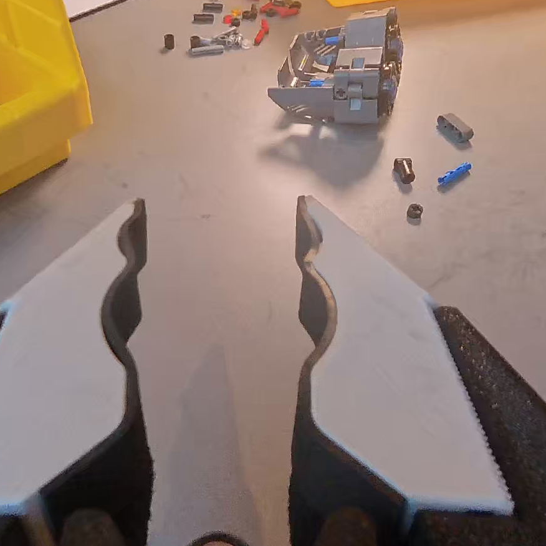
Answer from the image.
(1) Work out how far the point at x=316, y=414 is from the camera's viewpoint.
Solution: About 7.6 cm.
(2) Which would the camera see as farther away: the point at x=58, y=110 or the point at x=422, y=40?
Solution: The point at x=422, y=40.
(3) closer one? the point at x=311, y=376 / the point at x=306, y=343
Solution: The point at x=311, y=376.
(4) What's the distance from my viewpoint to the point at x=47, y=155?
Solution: About 26.2 cm.
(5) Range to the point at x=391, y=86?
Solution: About 28.8 cm.
